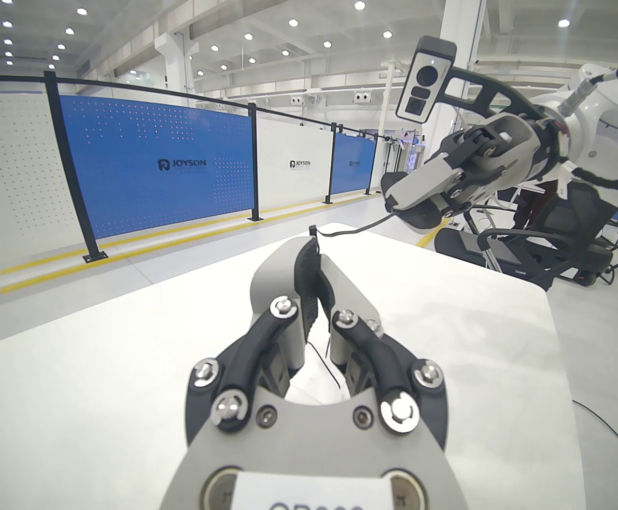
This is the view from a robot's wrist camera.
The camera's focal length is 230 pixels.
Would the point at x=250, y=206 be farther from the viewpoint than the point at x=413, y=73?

Yep

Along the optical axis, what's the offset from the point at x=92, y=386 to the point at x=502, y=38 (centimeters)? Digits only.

333

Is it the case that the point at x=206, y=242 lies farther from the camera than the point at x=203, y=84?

Nope

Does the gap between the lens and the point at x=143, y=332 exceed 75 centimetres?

Nope

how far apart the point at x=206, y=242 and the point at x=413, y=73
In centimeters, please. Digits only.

211

